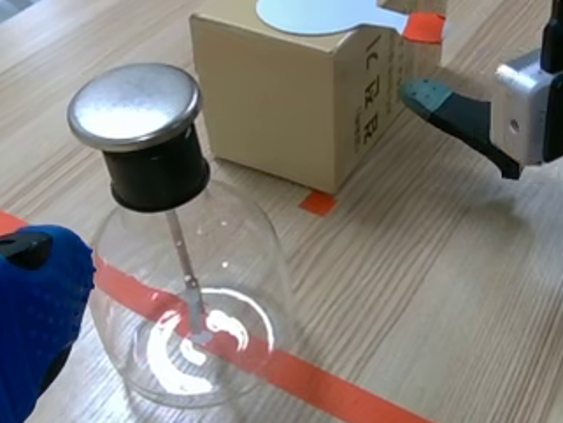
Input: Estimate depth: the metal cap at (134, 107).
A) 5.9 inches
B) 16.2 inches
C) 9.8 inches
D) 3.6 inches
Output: C
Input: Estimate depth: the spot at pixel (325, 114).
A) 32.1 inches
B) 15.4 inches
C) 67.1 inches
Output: B
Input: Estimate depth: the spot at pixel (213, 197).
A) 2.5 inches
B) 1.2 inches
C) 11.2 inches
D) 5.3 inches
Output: C
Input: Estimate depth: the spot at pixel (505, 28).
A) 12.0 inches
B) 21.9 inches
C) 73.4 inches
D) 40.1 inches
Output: B
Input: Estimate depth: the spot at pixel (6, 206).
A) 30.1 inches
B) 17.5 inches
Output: B
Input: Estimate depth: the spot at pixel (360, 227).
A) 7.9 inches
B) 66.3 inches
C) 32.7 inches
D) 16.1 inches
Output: D
